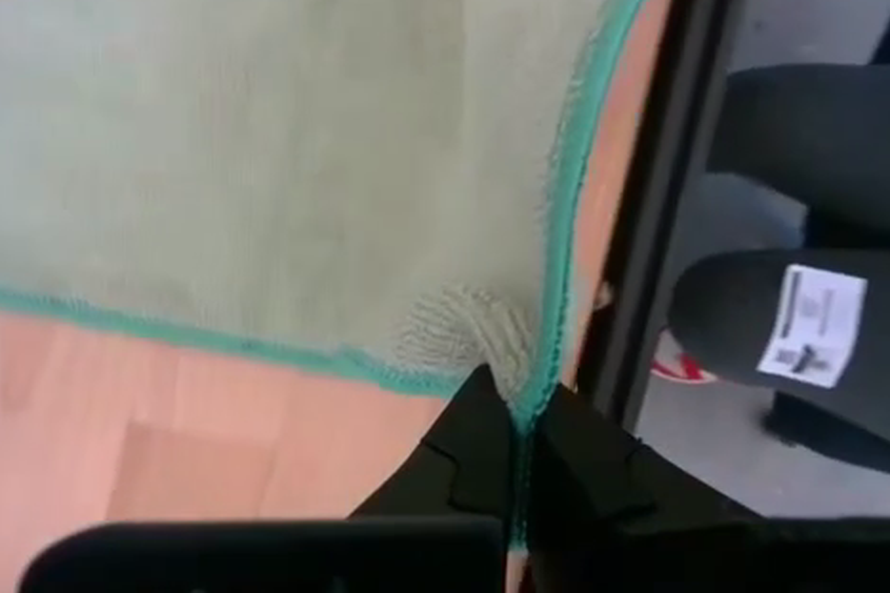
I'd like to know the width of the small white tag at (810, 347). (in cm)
6.4 centimetres
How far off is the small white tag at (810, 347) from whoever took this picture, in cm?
51.7 centimetres
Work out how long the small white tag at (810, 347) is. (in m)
0.096 metres
